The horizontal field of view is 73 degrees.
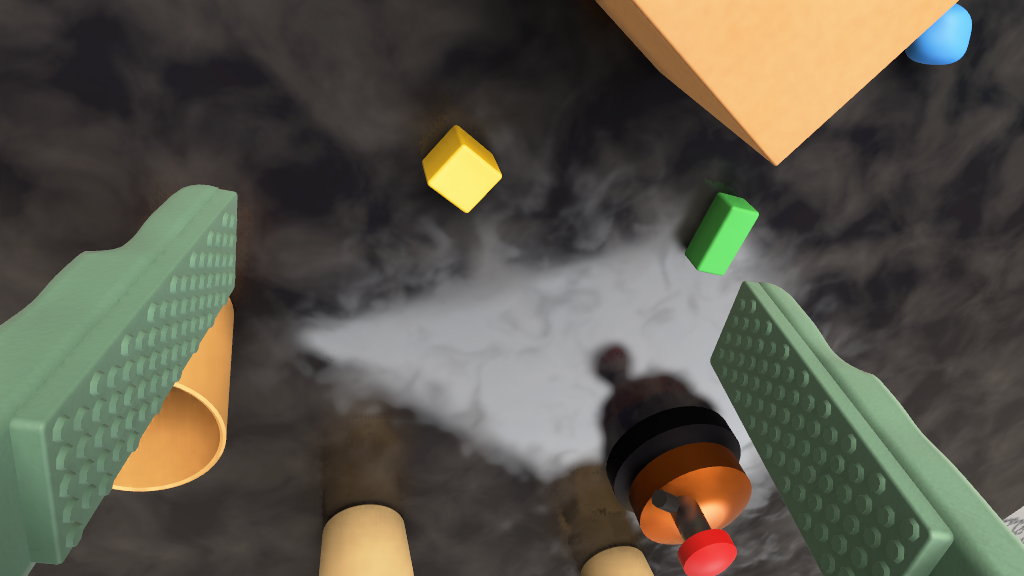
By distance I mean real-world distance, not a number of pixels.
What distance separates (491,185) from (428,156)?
0.120 feet

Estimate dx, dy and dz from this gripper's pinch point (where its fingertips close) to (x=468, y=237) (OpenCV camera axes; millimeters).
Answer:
(-20, -27, 236)

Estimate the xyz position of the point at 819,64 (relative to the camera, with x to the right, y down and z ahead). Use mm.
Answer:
(106, -77, 239)

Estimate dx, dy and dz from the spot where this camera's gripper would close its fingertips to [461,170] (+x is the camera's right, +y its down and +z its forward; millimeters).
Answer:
(-20, -55, 182)

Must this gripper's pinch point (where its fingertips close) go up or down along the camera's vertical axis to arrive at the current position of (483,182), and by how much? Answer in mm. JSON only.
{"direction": "up", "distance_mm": 50}

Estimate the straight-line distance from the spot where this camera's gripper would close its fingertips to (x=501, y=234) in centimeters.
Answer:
24.1

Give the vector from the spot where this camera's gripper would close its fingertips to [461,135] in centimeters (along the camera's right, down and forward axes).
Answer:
(-2.0, -7.2, 18.5)

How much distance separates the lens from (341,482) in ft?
1.544

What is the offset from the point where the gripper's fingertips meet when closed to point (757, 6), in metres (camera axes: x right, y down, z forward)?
(0.083, -0.090, 0.076)

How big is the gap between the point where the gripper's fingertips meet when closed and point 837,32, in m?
0.167

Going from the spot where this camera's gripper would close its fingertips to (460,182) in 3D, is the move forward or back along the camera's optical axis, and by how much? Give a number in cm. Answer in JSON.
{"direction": "forward", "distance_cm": 18.6}

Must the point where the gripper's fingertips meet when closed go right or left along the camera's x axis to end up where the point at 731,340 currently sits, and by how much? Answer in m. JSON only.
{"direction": "right", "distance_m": 0.051}

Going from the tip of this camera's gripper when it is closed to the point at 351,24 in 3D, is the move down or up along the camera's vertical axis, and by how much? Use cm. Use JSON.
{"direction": "up", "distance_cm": 11.6}

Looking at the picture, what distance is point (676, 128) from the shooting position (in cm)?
37.1

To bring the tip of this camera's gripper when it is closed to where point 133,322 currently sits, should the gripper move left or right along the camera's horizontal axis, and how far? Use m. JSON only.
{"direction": "left", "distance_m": 0.047}

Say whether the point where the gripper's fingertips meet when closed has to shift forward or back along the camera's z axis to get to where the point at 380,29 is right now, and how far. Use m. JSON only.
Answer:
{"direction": "forward", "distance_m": 0.164}

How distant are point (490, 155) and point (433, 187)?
3.7cm

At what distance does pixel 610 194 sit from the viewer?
1.266 feet

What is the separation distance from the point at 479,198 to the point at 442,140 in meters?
0.035

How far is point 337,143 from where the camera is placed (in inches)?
13.22
